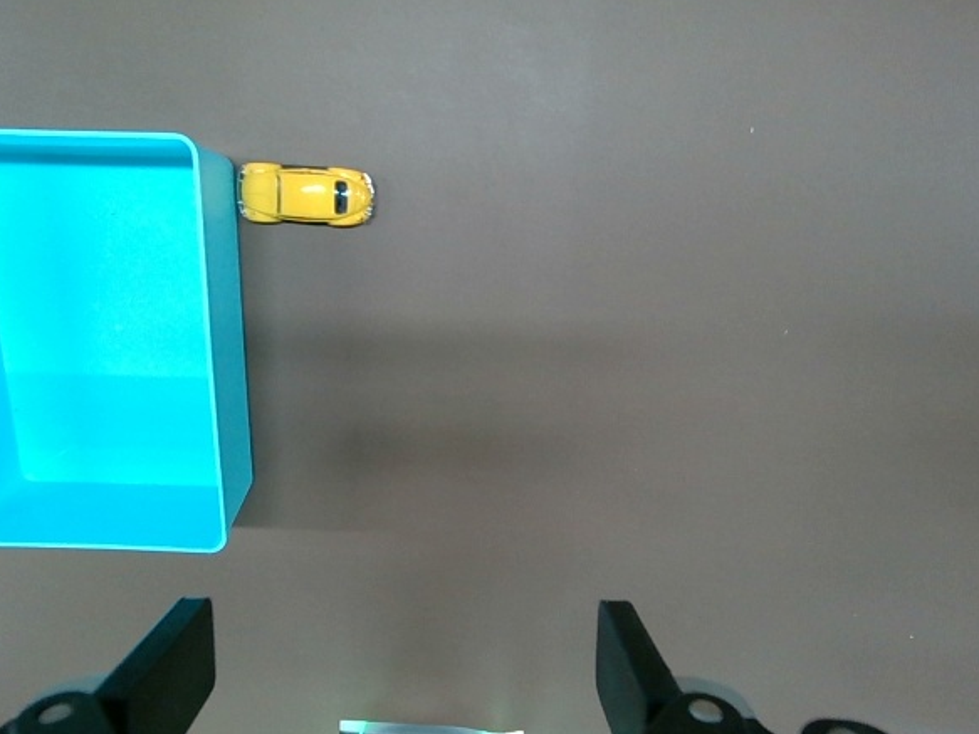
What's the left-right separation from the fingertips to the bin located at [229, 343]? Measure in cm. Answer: Left: 17.1 cm
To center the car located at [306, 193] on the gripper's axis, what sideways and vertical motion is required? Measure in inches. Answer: Left: 4.1 in; up: 6.7 in
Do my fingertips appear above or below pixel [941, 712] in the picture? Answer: Above
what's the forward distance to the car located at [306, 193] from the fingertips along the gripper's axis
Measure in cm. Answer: 37.0 cm
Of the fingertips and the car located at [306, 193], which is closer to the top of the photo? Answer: The car located at [306, 193]
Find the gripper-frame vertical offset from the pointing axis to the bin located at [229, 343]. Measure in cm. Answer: Up: 5.0 cm
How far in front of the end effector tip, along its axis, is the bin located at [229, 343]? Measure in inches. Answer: 14.7 in
